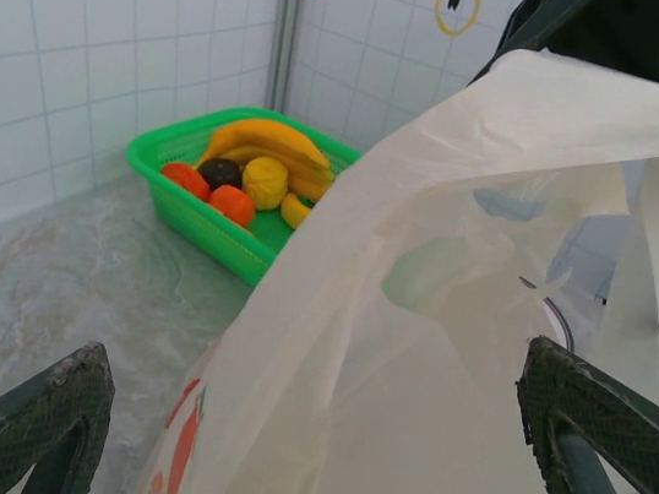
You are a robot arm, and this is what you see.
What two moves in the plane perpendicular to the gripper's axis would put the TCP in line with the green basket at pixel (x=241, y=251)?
Left 7.7 centimetres; down 21.5 centimetres
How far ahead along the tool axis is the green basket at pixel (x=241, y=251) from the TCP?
36.9 centimetres
